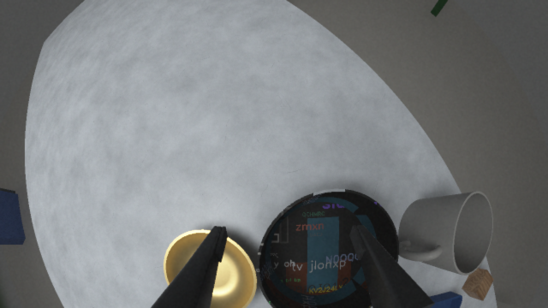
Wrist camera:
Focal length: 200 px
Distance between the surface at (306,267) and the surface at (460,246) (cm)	20.6
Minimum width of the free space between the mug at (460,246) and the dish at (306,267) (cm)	1.1
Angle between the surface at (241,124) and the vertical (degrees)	90
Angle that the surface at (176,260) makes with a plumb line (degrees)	43
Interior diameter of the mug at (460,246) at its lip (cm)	8.4
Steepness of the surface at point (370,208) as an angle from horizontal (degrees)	85
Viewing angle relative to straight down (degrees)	14
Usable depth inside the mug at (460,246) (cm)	9.6
